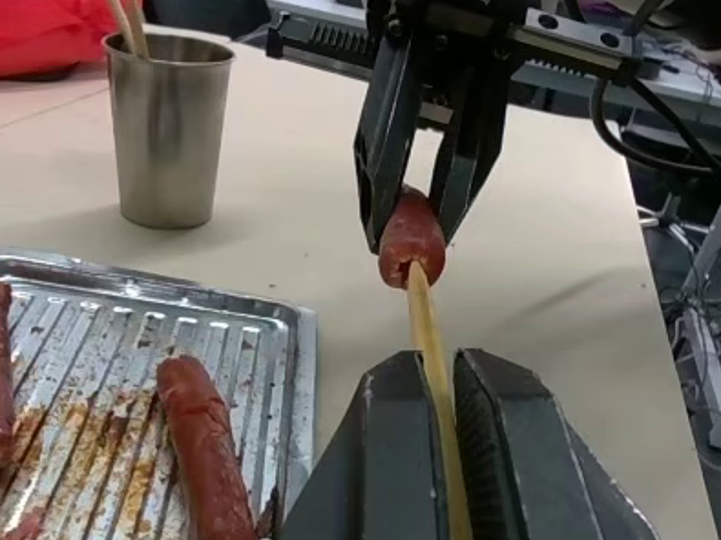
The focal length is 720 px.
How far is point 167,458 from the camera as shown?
0.228 metres

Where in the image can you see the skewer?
[460, 502]

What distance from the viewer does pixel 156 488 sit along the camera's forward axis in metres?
0.217

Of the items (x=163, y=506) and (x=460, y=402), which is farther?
(x=163, y=506)

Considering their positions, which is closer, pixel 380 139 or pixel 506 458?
pixel 506 458

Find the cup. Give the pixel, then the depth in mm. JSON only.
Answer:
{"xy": [170, 130], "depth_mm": 370}

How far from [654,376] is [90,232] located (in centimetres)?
28.5

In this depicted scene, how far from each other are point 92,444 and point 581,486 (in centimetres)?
20.0

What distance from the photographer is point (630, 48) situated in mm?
222

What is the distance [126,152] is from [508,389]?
0.337 m

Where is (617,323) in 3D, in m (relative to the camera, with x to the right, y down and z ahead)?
(0.133, 0.028, 0.366)

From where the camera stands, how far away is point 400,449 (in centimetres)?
7.0

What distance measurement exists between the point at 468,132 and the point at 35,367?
17.1 centimetres

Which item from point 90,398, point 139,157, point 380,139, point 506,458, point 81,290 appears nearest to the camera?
point 506,458

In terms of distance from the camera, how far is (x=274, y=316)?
313 mm

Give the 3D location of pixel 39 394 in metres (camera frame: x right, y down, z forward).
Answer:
(-0.110, 0.043, 0.246)

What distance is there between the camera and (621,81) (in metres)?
0.228

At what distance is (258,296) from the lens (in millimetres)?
317

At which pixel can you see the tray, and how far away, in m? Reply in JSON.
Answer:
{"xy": [282, 369], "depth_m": 0.279}

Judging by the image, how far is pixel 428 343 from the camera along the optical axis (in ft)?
0.380
